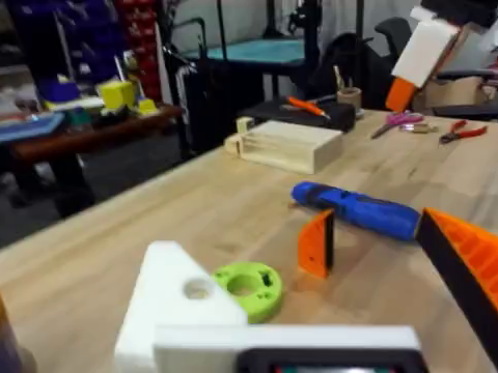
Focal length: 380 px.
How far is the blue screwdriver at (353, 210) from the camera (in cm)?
53.7
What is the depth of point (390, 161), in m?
0.730
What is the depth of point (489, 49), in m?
1.825
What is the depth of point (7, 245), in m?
2.273
